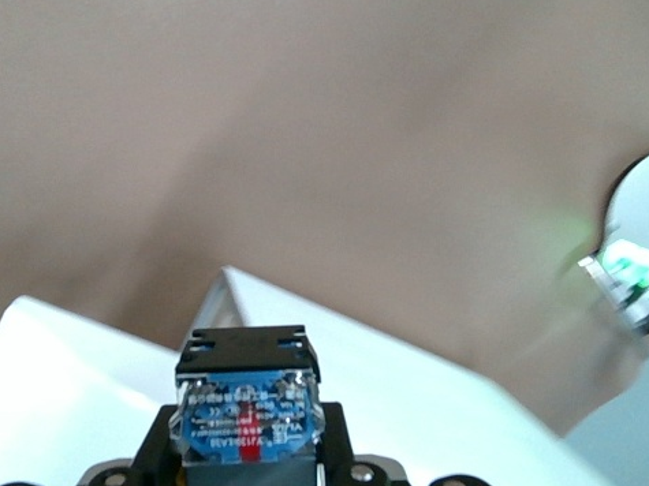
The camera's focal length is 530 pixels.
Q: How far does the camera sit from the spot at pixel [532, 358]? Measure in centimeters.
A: 69.3 centimeters
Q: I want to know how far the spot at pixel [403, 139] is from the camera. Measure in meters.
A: 0.542 meters
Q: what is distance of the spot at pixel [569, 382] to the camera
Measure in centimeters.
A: 72.7 centimeters
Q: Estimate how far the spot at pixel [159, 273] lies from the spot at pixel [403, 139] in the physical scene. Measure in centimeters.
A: 27.9 centimeters
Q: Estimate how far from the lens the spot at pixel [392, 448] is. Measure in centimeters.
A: 34.4 centimeters
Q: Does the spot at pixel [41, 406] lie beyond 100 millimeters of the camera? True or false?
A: true
